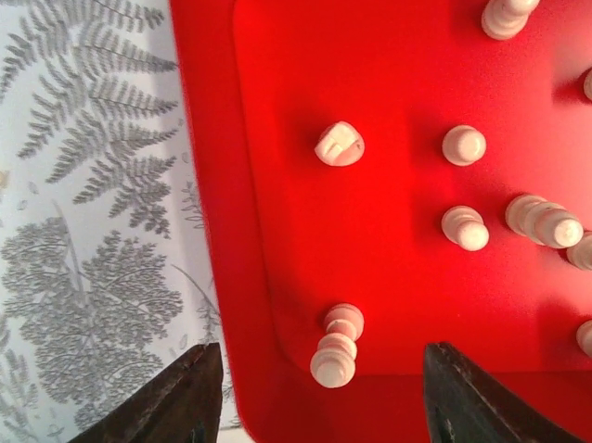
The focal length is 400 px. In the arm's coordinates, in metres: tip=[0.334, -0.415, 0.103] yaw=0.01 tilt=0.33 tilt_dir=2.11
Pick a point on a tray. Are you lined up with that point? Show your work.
Tray: at (327, 238)
Spot straight below the gripper: (355, 265)
Gap right in the image: about -0.013 m
Gap up in the image: about 0.012 m
Image right, in the arm's axes = (cos(yaw), sin(yaw)) = (cos(0.01), sin(0.01)) = (1.000, 0.010)
Image up, in the arm's axes = (-sin(yaw), cos(yaw)) = (-0.010, 1.000)
Move = gap right * image right + gap up * image up = -0.013 * (1.000, 0.010) + 0.012 * (-0.010, 1.000) = (-0.013, 0.012) m
Target = tip + move = (0.334, -0.415) + (-0.013, 0.012) = (0.321, -0.403) m
Distance to move = sqrt((-0.013)^2 + 0.012^2) = 0.018 m
Lined up (within 0.02 m)? 0.018 < 0.02, so yes
